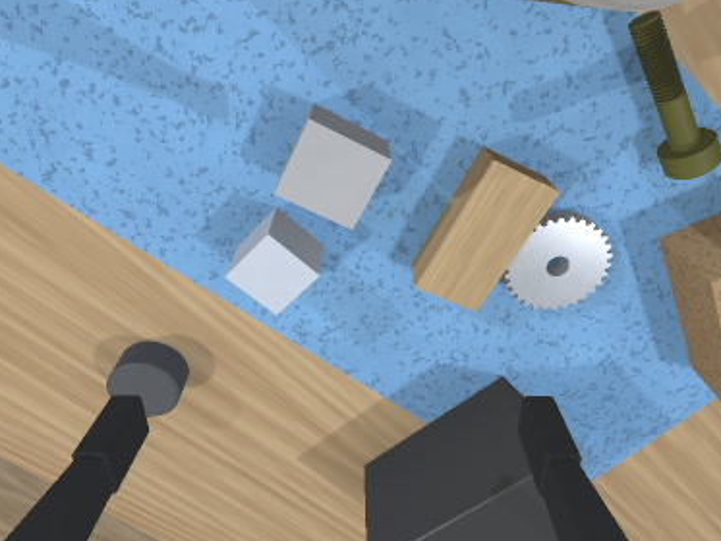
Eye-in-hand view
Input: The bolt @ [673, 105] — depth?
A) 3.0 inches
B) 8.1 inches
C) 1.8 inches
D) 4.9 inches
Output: B) 8.1 inches
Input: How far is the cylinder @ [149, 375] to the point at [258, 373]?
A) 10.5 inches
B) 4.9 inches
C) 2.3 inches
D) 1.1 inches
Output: C) 2.3 inches
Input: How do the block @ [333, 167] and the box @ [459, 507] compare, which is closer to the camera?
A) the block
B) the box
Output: A) the block
